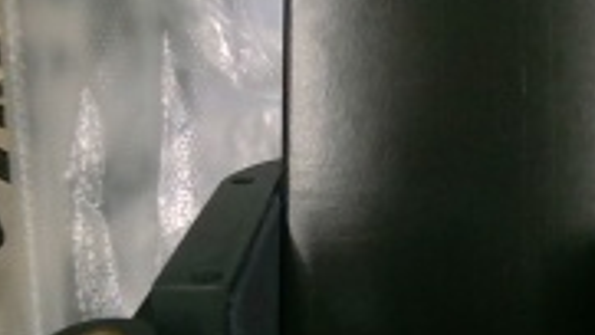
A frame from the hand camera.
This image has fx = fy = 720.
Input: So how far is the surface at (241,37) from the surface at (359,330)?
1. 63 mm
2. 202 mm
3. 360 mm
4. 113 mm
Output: 4
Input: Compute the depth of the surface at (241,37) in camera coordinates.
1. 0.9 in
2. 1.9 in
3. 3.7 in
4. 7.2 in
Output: 4
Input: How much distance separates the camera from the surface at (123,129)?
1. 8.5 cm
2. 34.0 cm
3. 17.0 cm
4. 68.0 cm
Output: 3
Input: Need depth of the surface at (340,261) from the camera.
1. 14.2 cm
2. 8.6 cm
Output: 2
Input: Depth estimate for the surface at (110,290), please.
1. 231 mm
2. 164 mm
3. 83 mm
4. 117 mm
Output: 2
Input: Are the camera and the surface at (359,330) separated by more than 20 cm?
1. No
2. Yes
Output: 1
